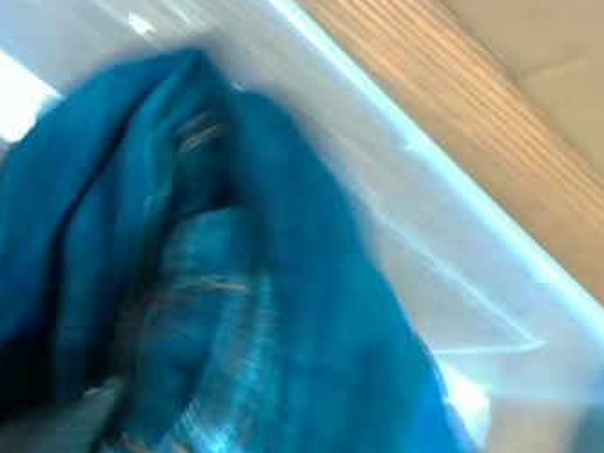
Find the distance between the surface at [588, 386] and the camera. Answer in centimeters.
28.3 centimeters

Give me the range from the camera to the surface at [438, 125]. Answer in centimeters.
38.3 centimeters

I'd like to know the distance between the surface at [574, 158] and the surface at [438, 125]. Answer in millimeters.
163 millimeters

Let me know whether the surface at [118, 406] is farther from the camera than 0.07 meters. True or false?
True

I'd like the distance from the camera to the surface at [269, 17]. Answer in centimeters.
16.3 centimeters

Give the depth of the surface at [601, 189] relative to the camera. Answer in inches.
19.1 inches

